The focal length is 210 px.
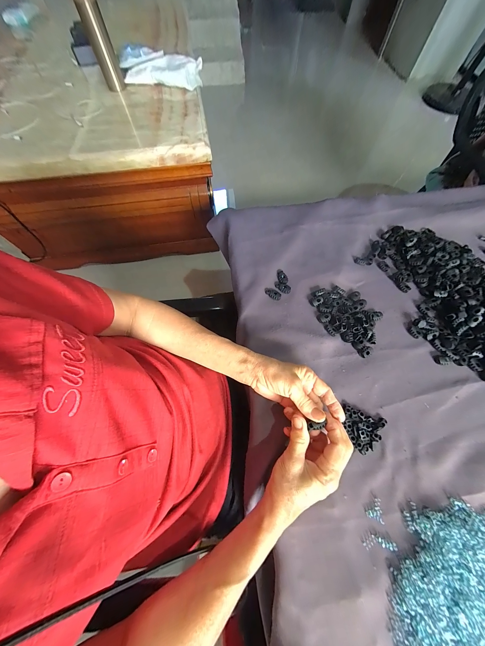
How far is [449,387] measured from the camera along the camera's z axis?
34.0 cm

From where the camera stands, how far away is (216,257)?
1138 mm

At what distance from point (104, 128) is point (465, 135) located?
1.235 metres

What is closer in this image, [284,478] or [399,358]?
[284,478]

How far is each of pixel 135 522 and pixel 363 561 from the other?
26.8 centimetres

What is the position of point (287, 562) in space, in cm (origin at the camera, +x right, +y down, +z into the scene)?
(5.4, 29.0, 25.6)

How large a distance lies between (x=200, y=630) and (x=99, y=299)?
35.6 centimetres

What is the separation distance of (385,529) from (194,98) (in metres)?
1.301

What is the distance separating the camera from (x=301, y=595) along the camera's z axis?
0.799 feet

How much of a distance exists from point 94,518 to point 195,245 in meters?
1.065

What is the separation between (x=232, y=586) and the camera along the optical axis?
21.7 cm

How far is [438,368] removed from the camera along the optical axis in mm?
352

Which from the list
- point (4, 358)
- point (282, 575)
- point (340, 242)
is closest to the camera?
point (4, 358)

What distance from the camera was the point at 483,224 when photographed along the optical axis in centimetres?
49.2

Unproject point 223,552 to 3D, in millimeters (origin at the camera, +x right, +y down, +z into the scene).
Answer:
(-22, 259, 239)

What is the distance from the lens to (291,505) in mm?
230

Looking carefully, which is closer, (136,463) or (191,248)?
(136,463)

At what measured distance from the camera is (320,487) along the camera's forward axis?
9.12 inches

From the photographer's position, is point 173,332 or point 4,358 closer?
point 4,358

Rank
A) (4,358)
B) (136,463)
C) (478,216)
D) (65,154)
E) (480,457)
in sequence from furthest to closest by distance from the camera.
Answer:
(65,154) > (478,216) > (480,457) > (136,463) > (4,358)

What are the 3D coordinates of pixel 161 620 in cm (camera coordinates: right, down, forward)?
(-8.2, 30.1, 21.5)

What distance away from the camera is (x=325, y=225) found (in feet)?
1.536

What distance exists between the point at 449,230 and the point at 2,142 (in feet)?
4.359
